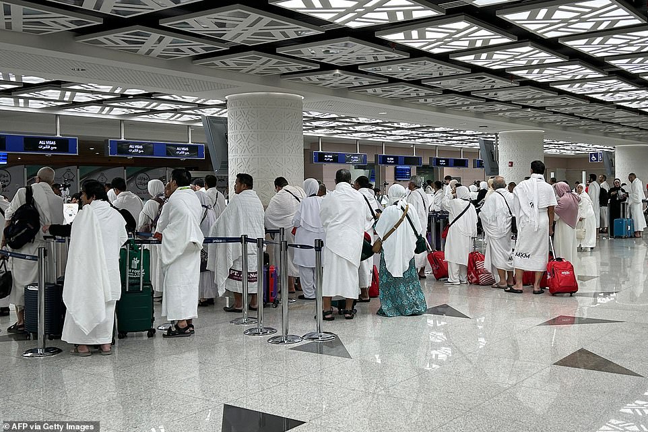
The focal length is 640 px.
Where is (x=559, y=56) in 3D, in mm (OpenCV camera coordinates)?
(3799, -2576, 10375)

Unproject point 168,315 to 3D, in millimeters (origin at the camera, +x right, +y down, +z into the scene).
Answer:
(-1718, 1096, 7113)

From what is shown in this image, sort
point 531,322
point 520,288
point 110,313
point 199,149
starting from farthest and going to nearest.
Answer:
point 199,149
point 520,288
point 531,322
point 110,313

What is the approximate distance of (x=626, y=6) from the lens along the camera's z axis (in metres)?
7.51

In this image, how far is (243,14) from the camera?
24.2ft

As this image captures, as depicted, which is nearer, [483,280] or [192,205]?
[192,205]

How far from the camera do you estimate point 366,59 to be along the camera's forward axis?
33.7 feet

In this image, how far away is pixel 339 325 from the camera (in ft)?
25.5

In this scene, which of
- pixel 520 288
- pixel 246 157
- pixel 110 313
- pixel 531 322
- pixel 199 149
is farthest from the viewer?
pixel 199 149

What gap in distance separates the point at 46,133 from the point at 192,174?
8.08 meters

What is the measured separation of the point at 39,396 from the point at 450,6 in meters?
5.90

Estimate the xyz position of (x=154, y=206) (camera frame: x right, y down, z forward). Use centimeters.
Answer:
(-263, -15, 998)

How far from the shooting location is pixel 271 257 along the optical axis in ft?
37.1

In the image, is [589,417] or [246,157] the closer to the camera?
[589,417]

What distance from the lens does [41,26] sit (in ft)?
25.6

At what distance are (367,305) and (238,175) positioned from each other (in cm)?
258

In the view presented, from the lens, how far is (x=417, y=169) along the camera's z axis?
35.3 metres

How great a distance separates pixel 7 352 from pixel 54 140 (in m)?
11.9

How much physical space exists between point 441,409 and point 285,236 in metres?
5.75

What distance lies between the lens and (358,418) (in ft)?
14.4

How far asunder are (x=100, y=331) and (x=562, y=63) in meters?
8.72

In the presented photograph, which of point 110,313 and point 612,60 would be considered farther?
point 612,60

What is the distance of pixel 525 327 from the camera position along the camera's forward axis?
24.4 ft
